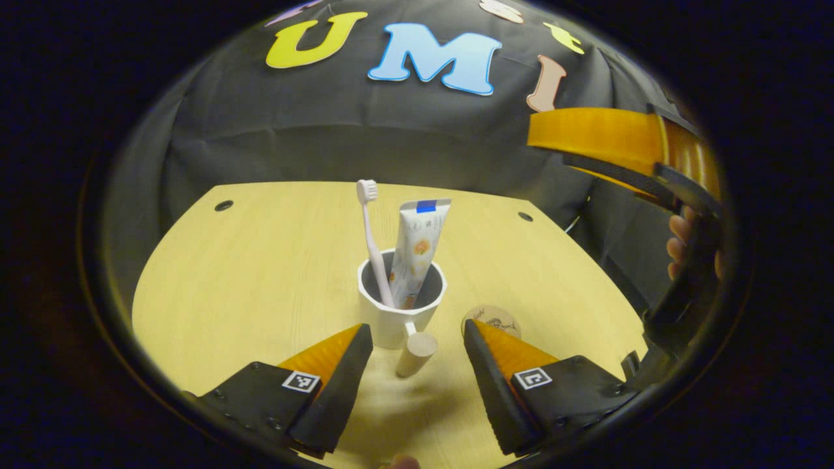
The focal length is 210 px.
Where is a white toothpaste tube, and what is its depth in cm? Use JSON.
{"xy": [421, 213], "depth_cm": 16.2}
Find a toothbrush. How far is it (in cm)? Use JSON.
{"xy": [366, 184], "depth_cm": 18.4}
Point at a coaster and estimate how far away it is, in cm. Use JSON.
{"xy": [490, 314], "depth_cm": 28.9}
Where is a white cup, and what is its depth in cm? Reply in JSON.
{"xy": [389, 320], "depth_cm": 16.5}
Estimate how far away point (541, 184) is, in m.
0.671
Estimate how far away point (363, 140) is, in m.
0.504
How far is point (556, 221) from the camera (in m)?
0.738
